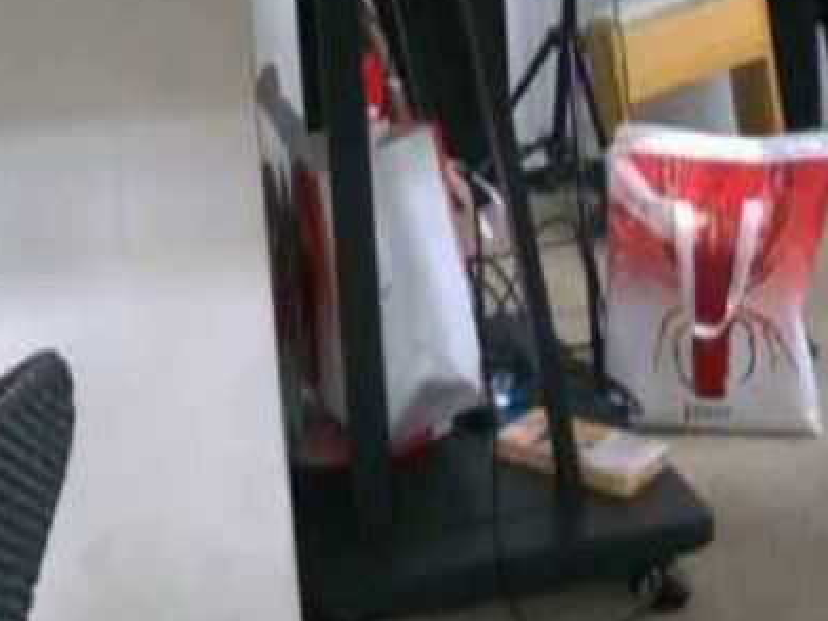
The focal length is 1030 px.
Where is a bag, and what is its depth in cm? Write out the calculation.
Location: (719, 219)
Opposite edges: (610, 274), (810, 284)
Apparent size = sqrt((810 - 610)**2 + (284 - 274)**2) = 200 px
Real size ~ 25.4 cm
Distance from the camera = focal length * real size / apparent size = 1030 * 25.4 / 200 = 130.8 cm
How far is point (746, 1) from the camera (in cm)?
215.3
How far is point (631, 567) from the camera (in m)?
1.02
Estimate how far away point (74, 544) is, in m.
0.88
